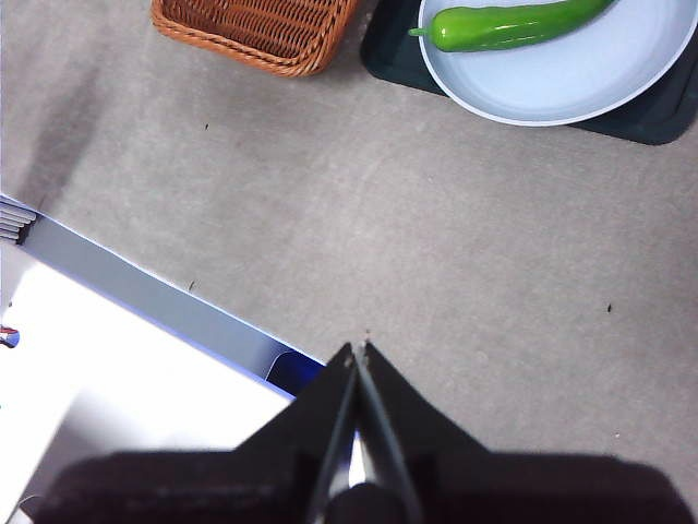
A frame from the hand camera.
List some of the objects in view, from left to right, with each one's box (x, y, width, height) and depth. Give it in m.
1. brown wicker basket: [152, 0, 206, 76], 0.468 m
2. black tray: [361, 0, 337, 145], 0.355 m
3. green chili pepper: [409, 0, 205, 51], 0.374 m
4. white plate: [419, 0, 279, 127], 0.373 m

